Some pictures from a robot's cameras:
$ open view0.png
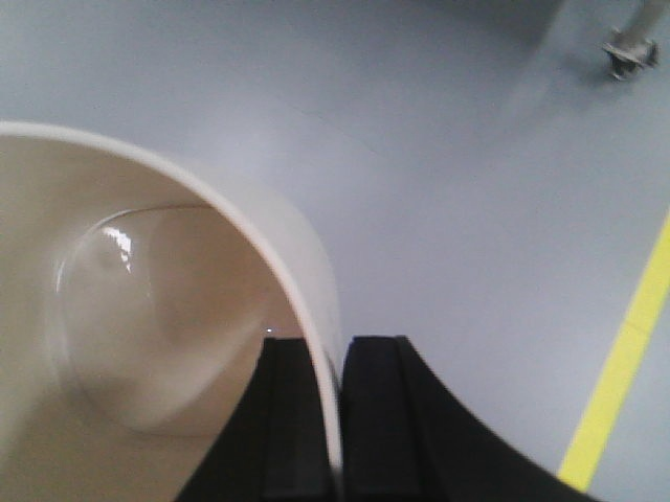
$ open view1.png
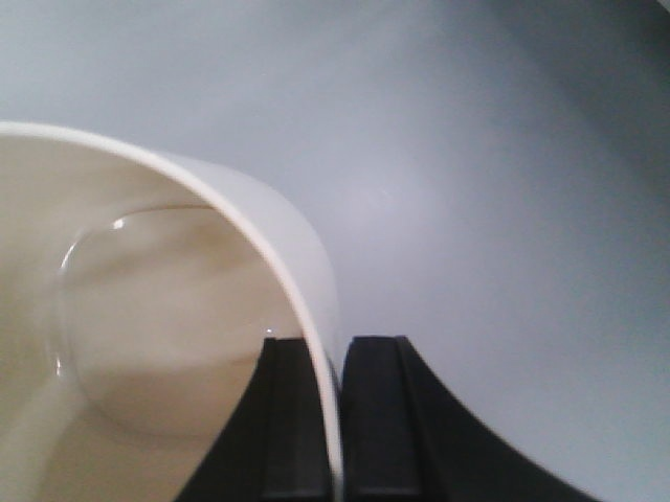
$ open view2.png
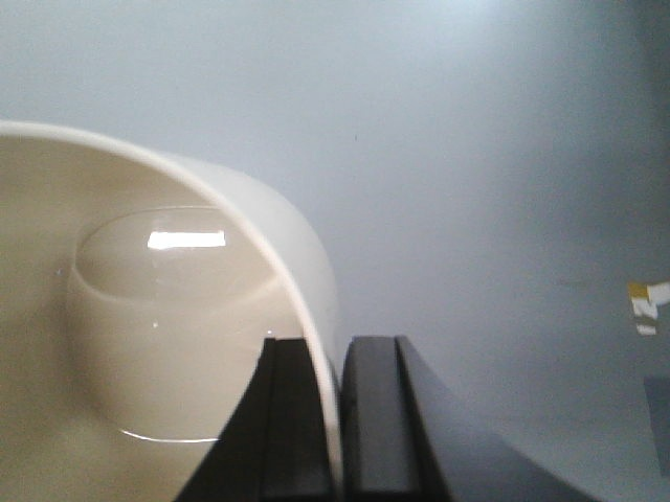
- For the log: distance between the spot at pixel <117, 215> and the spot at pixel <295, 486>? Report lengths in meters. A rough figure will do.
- Around 0.1 m
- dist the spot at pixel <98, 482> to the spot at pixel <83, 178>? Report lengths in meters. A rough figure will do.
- Around 0.1 m
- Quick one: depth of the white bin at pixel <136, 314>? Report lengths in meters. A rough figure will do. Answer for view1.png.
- Around 0.2 m
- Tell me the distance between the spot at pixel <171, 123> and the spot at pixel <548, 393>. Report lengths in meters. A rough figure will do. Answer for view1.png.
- Around 1.0 m
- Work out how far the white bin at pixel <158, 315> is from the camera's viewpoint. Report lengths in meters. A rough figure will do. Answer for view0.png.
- Around 0.2 m
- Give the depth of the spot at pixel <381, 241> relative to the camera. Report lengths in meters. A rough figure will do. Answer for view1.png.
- Around 1.1 m
